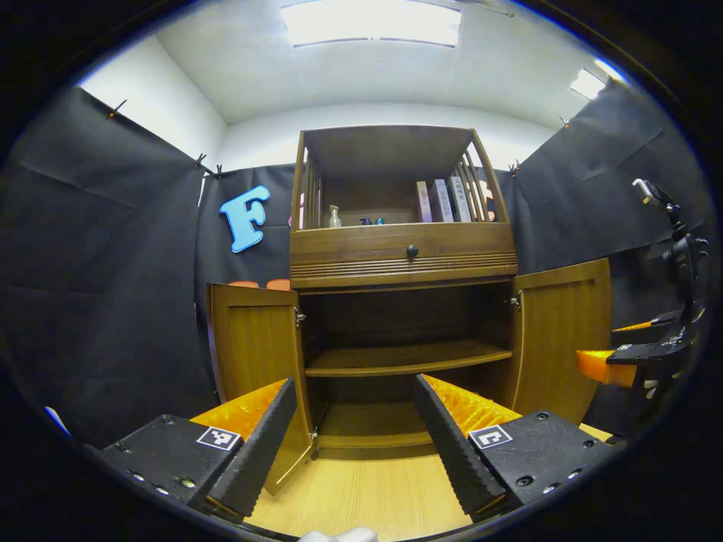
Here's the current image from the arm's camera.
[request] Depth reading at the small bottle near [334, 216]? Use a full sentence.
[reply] As far as I can tell, the small bottle near [334, 216] is 83.0 centimeters from the camera.
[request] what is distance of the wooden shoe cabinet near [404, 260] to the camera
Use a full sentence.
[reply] Seen from the camera, the wooden shoe cabinet near [404, 260] lies at a depth of 50.9 centimeters.
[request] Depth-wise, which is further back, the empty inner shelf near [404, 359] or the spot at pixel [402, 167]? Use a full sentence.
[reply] Of the empty inner shelf near [404, 359] and the spot at pixel [402, 167], the more remote from the camera is the spot at pixel [402, 167].
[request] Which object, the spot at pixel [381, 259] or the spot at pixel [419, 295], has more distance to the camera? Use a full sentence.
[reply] As for the spot at pixel [381, 259] and the spot at pixel [419, 295], the farther away is the spot at pixel [419, 295].
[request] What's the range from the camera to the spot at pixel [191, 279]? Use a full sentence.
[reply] From the viewpoint of this photo, the spot at pixel [191, 279] is 84.2 centimeters away.
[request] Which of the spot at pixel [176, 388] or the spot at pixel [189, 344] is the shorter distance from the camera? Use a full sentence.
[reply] Between the spot at pixel [176, 388] and the spot at pixel [189, 344], the one that comes first in depth is the spot at pixel [176, 388].
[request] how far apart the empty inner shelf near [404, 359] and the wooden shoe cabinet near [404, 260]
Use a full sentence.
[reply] Between the empty inner shelf near [404, 359] and the wooden shoe cabinet near [404, 260], the distance is 28.9 centimeters.
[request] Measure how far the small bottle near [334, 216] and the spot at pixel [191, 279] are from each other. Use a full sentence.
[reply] distance from the small bottle near [334, 216] to the spot at pixel [191, 279] is roughly 67.8 centimeters
